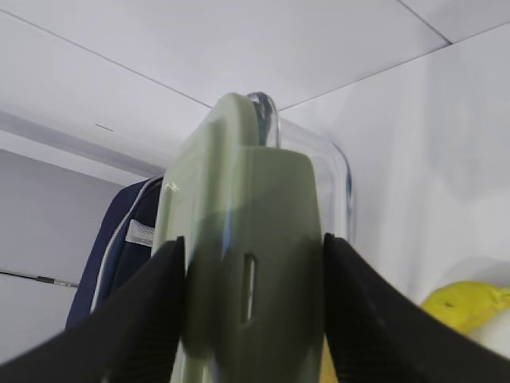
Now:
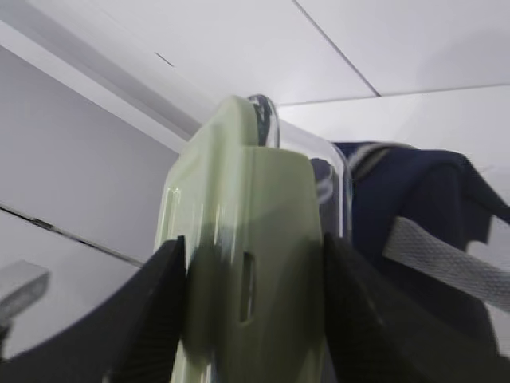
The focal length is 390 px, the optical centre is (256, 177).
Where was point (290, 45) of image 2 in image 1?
[172, 102]
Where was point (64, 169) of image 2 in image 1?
[57, 227]
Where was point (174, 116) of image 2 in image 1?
[138, 163]
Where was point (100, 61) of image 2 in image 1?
[64, 135]
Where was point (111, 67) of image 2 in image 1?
[73, 138]
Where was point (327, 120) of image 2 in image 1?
hidden
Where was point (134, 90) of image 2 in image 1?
[98, 150]
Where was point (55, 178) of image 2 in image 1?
[50, 236]
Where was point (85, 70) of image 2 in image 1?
[55, 144]
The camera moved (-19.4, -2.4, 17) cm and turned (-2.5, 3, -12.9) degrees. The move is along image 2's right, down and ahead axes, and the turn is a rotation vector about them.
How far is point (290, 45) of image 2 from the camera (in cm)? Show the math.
Same point in image 1: (172, 102)
Lens distortion: small
Corrected for the turn = (172, 102) rotated by (2.5, -3, 12.9) degrees = (171, 64)
Parallax in x = 171 − 290 = -119 px
Pixels from centre = 171 − 256 = -85 px
Depth = (focal length × move right − pixels from centre × move ahead) ÷ parallax = (390 × (-19.4) − (-85) × 17) ÷ (-119) = (-7566 − (-1445)) ÷ (-119) = -6121 ÷ (-119) = 51.4 cm
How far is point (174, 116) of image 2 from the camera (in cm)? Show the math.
Same point in image 1: (138, 163)
Lens distortion: small
Corrected for the turn = (138, 163) rotated by (2.5, -3, 12.9) degrees = (123, 117)
Parallax in x = 123 − 174 = -51 px
Pixels from centre = 123 − 256 = -133 px
Depth = (focal length × move right − pixels from centre × move ahead) ÷ parallax = (390 × (-19.4) − (-133) × 17) ÷ (-51) = (-7566 − (-2261)) ÷ (-51) = -5305 ÷ (-51) = 104.0 cm
